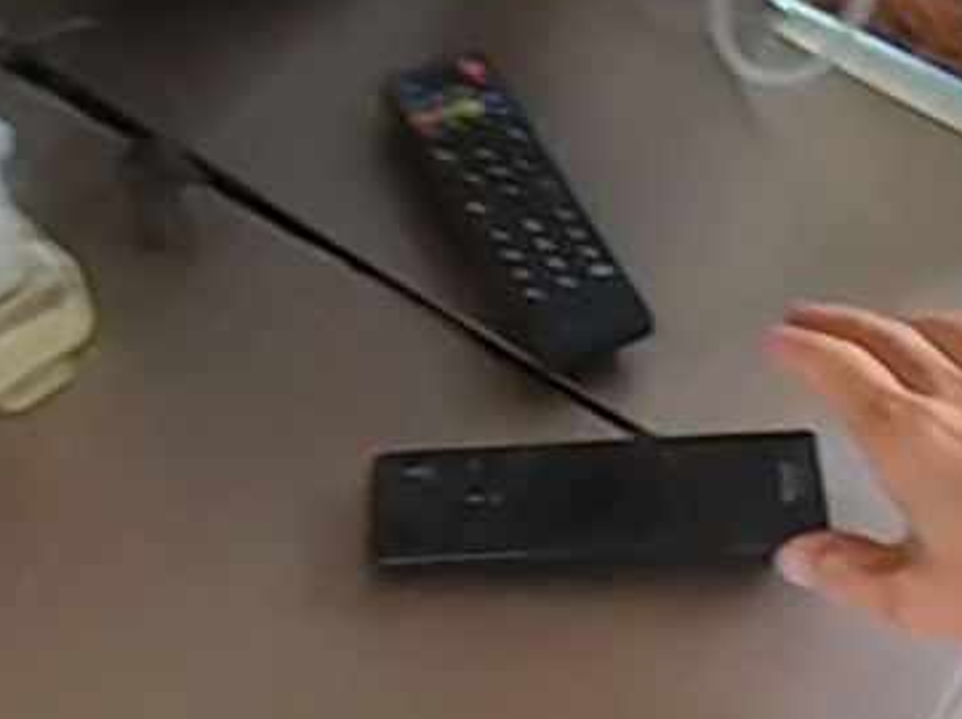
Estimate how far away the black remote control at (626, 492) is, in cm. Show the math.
Edge pixels: (366, 515), (825, 495)
Physical span across the view ≈ 15.3 cm
Span in pixels = √((825 - 366)² + (515 - 495)²) = 459 px
Focal length ≈ 1590 px
Depth = focal length × physical span / span in pixels = 1590 × 15.3 / 459 = 53.0 cm
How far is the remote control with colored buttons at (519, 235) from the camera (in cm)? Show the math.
Edge pixels: (415, 66), (605, 366)
Physical span across the view ≈ 13.2 cm
Span in pixels = √((605 - 415)² + (366 - 66)²) = 355 px
Depth = focal length × physical span / span in pixels = 1590 × 13.2 / 355 = 59.1 cm
